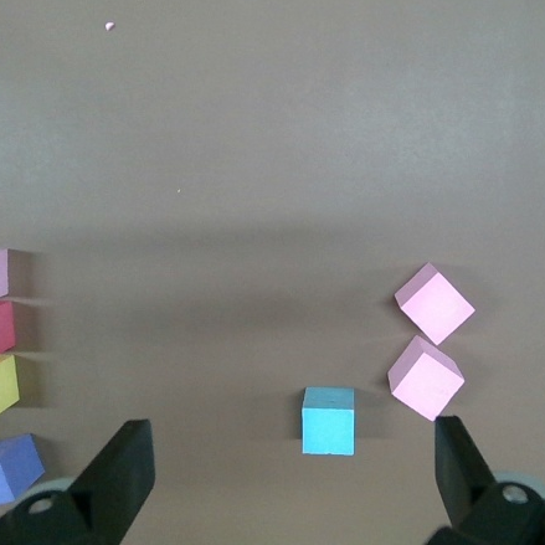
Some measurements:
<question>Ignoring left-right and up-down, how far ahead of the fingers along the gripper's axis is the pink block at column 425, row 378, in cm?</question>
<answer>about 36.9 cm</answer>
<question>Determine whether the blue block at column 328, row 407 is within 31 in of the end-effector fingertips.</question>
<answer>yep</answer>
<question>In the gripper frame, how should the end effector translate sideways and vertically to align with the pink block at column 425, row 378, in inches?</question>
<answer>right: 5.0 in, down: 5.1 in</answer>
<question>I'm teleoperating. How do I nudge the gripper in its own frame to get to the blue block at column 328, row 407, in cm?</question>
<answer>right: 1.6 cm, down: 17.2 cm, forward: 38.3 cm</answer>
